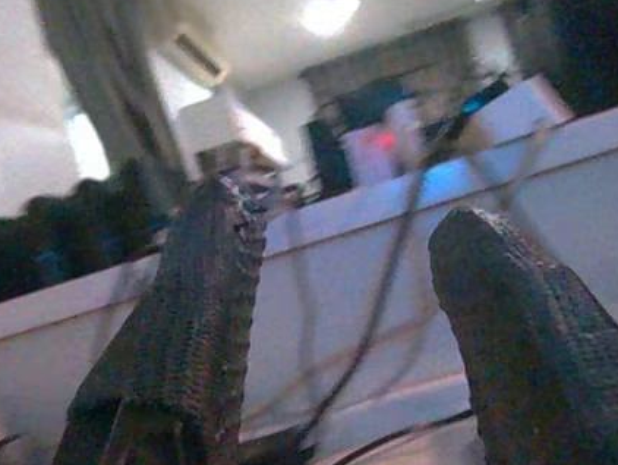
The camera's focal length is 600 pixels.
**Question:** How far does the spot at (566, 118) lie from the point of view of this shot? Measure in cm.
**Answer:** 51.8 cm

**Question:** How far does the spot at (614, 345) lie from the point of view of this shot? Measure in cm.
**Answer:** 6.6 cm

**Question:** How far does the spot at (142, 324) lie from the point of view of this shot? Measure in cm.
**Answer:** 6.9 cm

**Question:** How far does the spot at (281, 247) lie from the point of view of this shot? Measure in cm.
**Answer:** 57.3 cm

**Question:** How far does the spot at (306, 398) lie from the point of view of this shot? Measure in cm.
**Answer:** 57.9 cm

**Question:** How far does the spot at (589, 431) lie from the point of view of this shot? Measure in cm.
**Answer:** 6.0 cm

**Question:** Please compute the straight-line distance between the spot at (142, 324) and the spot at (306, 398). Measure in cm.
**Answer:** 53.1 cm

**Question:** Estimate the camera's range to the spot at (558, 370). Measure in cm.
**Answer:** 6.5 cm

